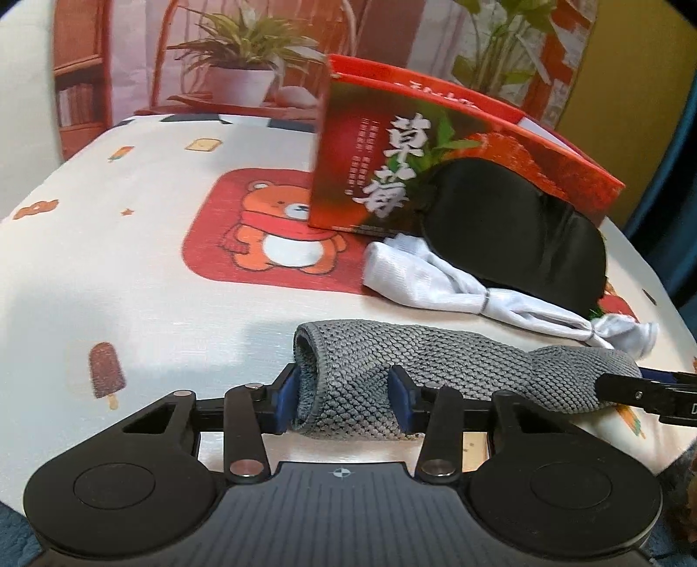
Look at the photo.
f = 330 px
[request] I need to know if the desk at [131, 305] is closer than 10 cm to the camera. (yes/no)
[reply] no
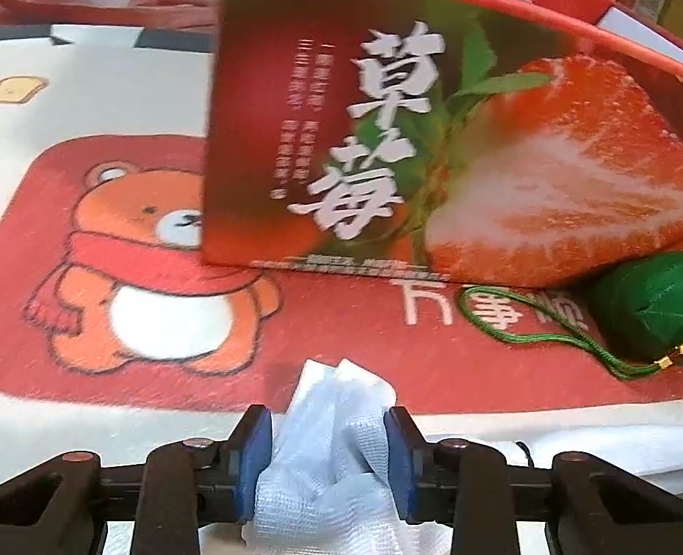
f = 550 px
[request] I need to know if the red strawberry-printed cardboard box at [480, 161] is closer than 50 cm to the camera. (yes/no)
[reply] yes
